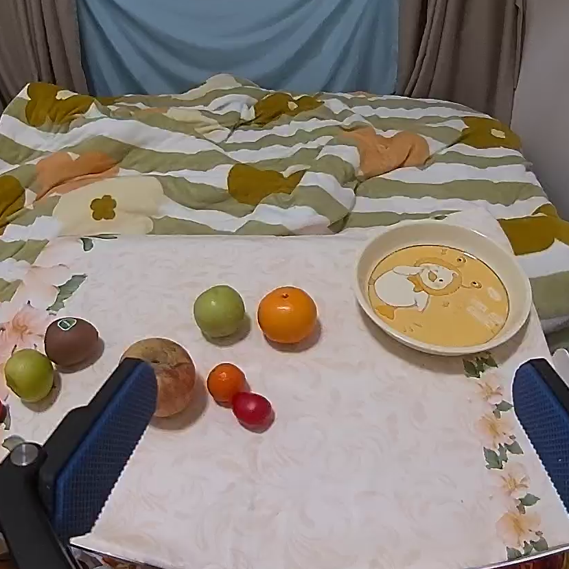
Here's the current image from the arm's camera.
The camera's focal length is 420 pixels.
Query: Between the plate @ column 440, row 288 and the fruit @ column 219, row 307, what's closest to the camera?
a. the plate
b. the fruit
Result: b.
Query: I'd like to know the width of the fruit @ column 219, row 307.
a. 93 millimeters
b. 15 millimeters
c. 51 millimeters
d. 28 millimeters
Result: c.
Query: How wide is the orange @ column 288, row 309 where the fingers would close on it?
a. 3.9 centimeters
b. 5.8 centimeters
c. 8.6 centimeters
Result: b.
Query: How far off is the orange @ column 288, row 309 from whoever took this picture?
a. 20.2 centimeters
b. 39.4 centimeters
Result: b.
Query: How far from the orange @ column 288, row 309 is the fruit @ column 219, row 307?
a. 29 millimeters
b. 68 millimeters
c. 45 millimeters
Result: b.
